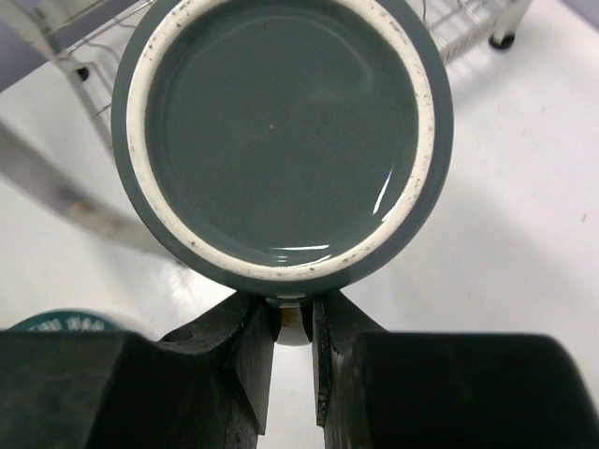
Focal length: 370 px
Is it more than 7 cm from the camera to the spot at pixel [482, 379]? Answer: No.
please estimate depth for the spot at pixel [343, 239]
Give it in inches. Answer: 3.6 in.
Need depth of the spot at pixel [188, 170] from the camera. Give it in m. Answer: 0.090 m.
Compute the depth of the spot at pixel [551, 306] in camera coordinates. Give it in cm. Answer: 30.6 cm.
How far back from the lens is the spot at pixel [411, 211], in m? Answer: 0.090 m.
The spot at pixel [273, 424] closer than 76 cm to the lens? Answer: Yes.
